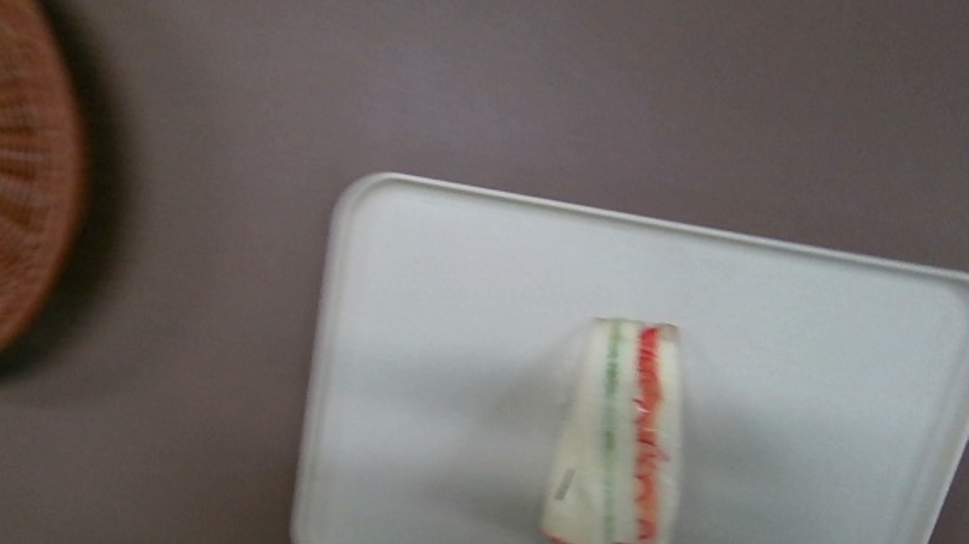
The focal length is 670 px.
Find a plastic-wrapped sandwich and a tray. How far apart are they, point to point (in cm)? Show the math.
Plastic-wrapped sandwich: at (613, 491), depth ≈ 35.6 cm
Tray: at (826, 358), depth ≈ 37.8 cm
Difference in the image plane ≈ 14.7 cm
Depth difference = 37.8 − 35.6 = 2.2 cm
Distance = √(difference in the image plane² + depth difference²) = √(14.7² + 2.2²) = 14.9 cm
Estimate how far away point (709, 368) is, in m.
0.39
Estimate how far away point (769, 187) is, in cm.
36.3
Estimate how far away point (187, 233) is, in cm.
41.7
